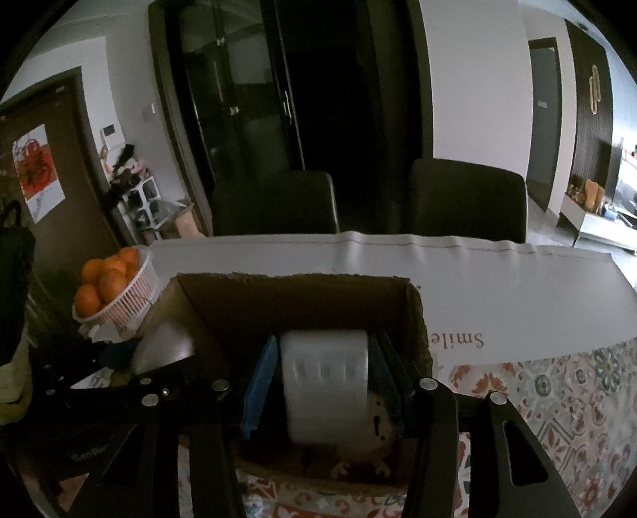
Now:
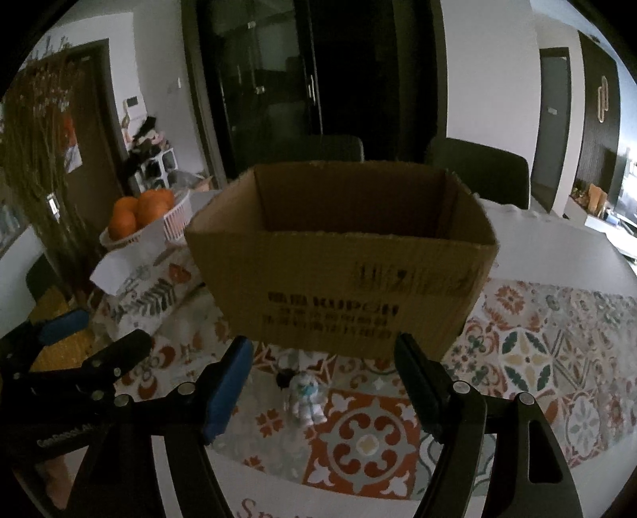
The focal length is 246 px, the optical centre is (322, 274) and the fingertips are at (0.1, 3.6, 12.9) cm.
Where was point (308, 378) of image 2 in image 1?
[251, 500]
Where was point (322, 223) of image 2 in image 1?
[265, 332]
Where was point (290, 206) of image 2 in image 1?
[226, 315]
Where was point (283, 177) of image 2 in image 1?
[209, 288]
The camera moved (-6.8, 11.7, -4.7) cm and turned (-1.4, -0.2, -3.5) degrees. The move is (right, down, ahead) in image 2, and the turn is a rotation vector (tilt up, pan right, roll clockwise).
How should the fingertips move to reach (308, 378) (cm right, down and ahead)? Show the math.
In image 1: (251, 500)
Lens distortion: too large to triangulate
Depth by eye ≈ 20.5 cm
Right of the camera ≈ -1.3 cm
Down from the camera ≈ 9.3 cm
Offset = (right, down, depth) − fingertips = (-1.3, 9.3, 20.5) − (0.1, 3.6, 12.9) = (-1.4, 5.7, 7.6) cm
Is that point where the fingertips would close? no
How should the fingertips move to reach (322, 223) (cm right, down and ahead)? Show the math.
In image 1: (265, 332)
Lens distortion: small
Without the rotation = (265, 332) rotated by (1.4, 0.2, 3.5) degrees = (263, 322)
Disparity in y = 322 − 223 = 99 px
Pixels from centre = 322 − 274 = 48 px
Depth = (focal length × move down − pixels from centre × move ahead) / disparity = (246 × 11.7 − 48 × (-4.7)) / 99 = (2878.2 − (-225.6)) / 99 = 3103.8 / 99 = 31.4 cm
Right of the camera = (x − centre x) × depth / focal length = (322 − 322) × 31.4 / 246 = 0.0 cm
Down from the camera = (y − centre y) × depth / focal length = (223 − 274) × 31.4 / 246 = -6.5 cm
Offset = (right, down, depth) − fingertips = (0.0, -6.5, 31.4) − (0.1, 3.6, 12.9) = (-0.1, -10.1, 18.5) cm
Is that point where the fingertips would close? no
